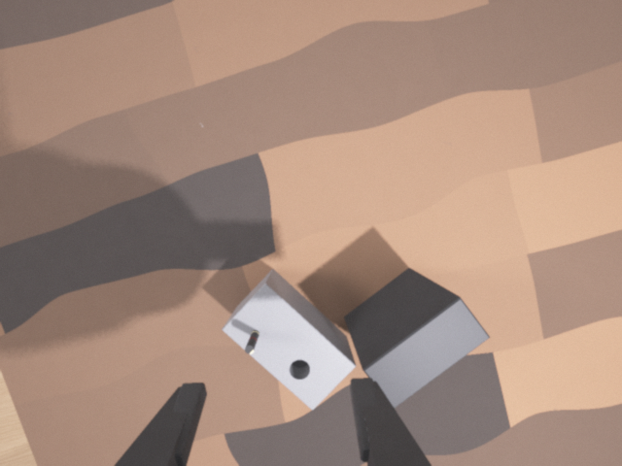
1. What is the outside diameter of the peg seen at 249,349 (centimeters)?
0.5 cm.
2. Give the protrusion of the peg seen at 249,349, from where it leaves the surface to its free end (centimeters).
2.1 cm.
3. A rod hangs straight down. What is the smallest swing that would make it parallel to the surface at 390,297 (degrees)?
0°.
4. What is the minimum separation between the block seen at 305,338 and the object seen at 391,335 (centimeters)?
0.7 cm.
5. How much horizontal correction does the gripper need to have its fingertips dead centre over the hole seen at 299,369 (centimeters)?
3.1 cm.
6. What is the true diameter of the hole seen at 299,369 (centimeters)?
1.2 cm.
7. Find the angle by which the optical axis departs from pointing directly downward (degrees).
5°.
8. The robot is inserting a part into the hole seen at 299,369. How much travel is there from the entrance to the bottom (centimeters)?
1.4 cm.
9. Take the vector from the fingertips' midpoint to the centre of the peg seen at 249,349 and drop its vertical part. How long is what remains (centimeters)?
2.1 cm.
